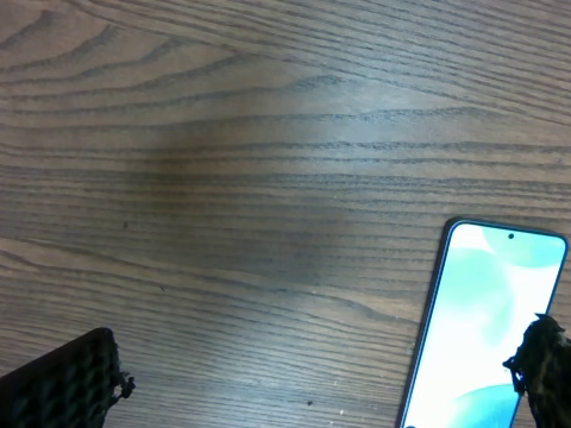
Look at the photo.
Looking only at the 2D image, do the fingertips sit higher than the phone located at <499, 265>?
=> No.
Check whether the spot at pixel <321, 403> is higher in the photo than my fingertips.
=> No.
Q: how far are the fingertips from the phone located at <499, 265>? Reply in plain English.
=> Right now, the phone located at <499, 265> is 17.5 centimeters from the gripper tips.
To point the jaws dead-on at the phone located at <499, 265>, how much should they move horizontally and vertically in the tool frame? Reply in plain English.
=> The alignment correction needed for the phone located at <499, 265> in the tool frame is 11.2 centimeters right and 5.5 centimeters down.
